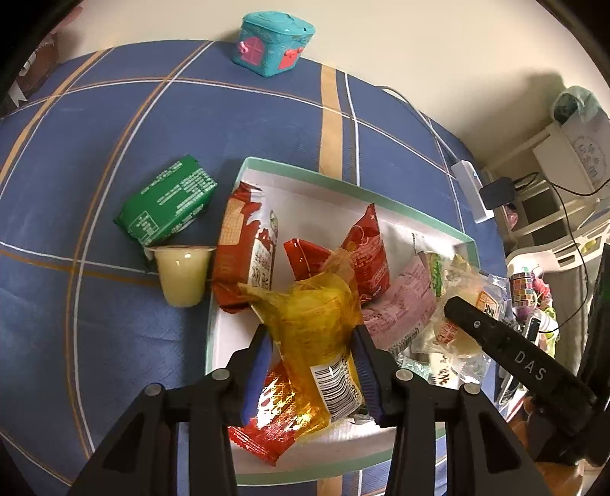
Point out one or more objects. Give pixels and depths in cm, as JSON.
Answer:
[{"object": "yellow packet", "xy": [316, 323], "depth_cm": 10.5}]

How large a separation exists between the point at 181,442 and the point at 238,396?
0.377 feet

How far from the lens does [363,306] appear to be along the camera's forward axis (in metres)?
0.16

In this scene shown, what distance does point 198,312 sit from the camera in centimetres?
14.6

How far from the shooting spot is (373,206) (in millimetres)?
161

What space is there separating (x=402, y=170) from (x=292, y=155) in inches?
5.93

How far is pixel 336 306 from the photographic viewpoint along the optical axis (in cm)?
10.9

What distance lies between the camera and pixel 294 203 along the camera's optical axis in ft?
0.63

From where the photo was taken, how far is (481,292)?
0.487 feet

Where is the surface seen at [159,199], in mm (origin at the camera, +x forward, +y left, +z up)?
(129, 100, 46)

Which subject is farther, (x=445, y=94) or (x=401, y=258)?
(x=445, y=94)

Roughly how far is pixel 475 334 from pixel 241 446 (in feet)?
0.57

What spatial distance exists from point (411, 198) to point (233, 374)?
27.1 cm

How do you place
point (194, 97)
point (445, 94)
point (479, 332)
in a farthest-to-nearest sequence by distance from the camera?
point (445, 94)
point (194, 97)
point (479, 332)

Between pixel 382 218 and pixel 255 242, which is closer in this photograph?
pixel 255 242

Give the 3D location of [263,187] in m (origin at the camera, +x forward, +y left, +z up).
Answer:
(0.184, 0.037, 0.067)

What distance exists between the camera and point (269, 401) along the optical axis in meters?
0.14

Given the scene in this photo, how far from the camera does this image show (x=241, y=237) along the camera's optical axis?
12.7 cm
